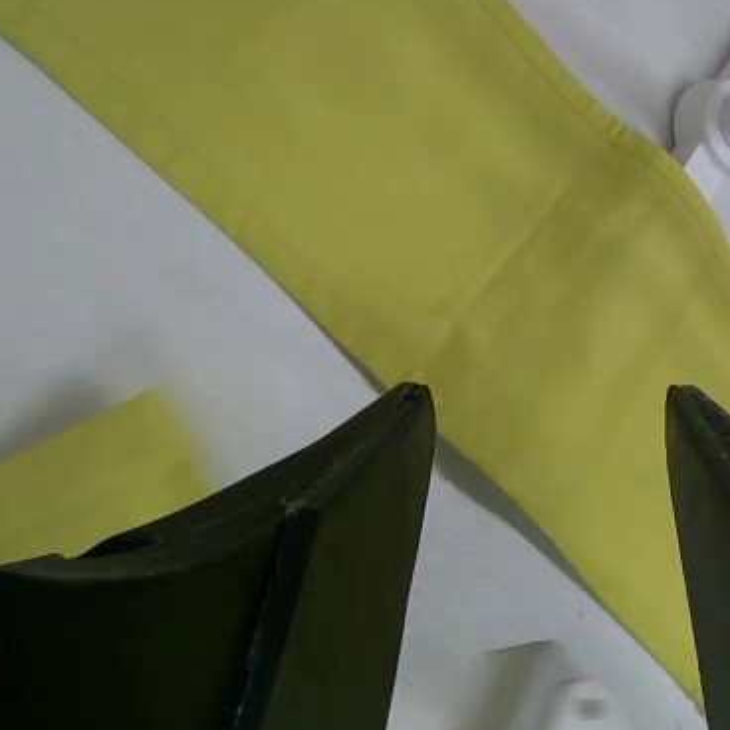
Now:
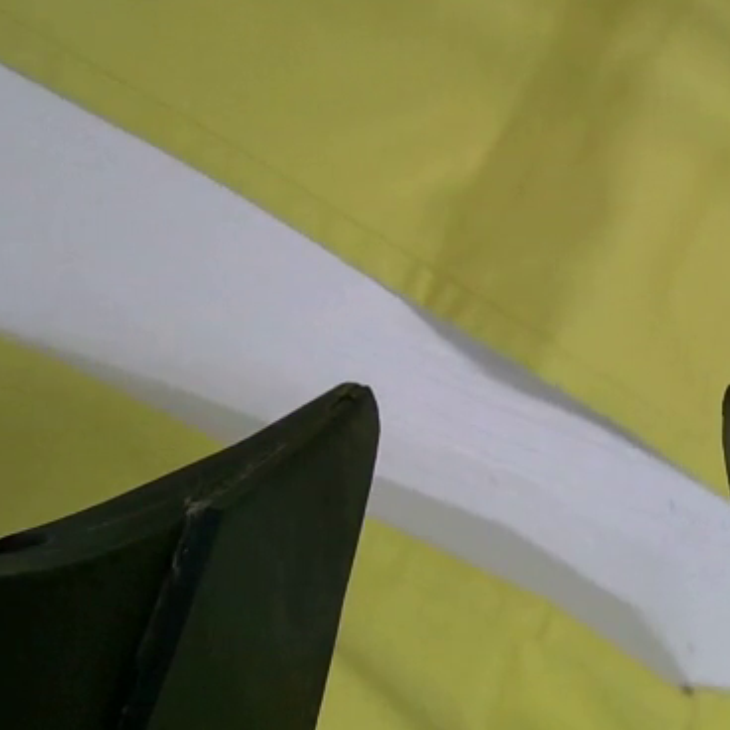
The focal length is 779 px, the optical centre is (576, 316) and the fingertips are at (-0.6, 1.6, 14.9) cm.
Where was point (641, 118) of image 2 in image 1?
[615, 282]
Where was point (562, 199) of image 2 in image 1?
[544, 334]
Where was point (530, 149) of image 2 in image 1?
[524, 288]
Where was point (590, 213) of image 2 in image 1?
[565, 351]
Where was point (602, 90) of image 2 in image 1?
[588, 254]
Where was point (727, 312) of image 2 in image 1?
[651, 453]
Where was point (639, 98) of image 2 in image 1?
[616, 266]
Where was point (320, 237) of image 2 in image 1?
[331, 325]
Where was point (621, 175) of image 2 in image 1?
[594, 324]
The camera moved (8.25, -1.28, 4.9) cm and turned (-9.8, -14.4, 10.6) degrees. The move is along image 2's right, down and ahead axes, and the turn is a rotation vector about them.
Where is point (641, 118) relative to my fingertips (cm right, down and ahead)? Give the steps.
Match in image 1: (615, 282)
Lens distortion: small
With the camera's turn undone = (615, 282) rotated by (9.8, 14.4, -10.6) degrees = (800, 115)
Parallax in x = 800 - 641 = 159 px
Pixels from centre = 800 - 576 = 224 px
Depth = (focal length * move right - pixels from centre * move ahead) / parallax = (779 * 8.25 - 224 * 4.9) / 159 = (6426.75 - 1097.6) / 159 = 5329.15 / 159 = 33.5 cm
Right of the camera = (x - centre x) * depth / focal length = (641 - 576) * 33.5 / 779 = 2.8 cm
Down from the camera = (y - centre y) * depth / focal length = (118 - 316) * 33.5 / 779 = -8.5 cm
From the fingertips = (right, down, depth) - fingertips = (2.8, -8.5, 33.5) - (-0.6, 1.6, 14.9) = (3.4, -10.1, 18.6) cm
Would closing now pinch that exact spot? no
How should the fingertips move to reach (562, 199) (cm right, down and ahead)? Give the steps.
Match in image 1: (544, 334)
Lens distortion: small
With the camera's turn undone = (544, 334) rotated by (9.8, 14.4, -10.6) degrees = (734, 186)
Parallax in x = 734 - 562 = 172 px
Pixels from centre = 734 - 576 = 158 px
Depth = (focal length * move right - pixels from centre * move ahead) / parallax = (779 * 8.25 - 158 * 4.9) / 172 = (6426.75 - 774.2) / 172 = 5652.55 / 172 = 32.9 cm
Right of the camera = (x - centre x) * depth / focal length = (562 - 576) * 32.9 / 779 = -0.6 cm
Down from the camera = (y - centre y) * depth / focal length = (199 - 316) * 32.9 / 779 = -4.9 cm
From the fingertips = (right, down, depth) - fingertips = (-0.6, -4.9, 32.9) - (-0.6, 1.6, 14.9) = (0.0, -6.5, 18.0) cm
Would closing now pinch that exact spot? no
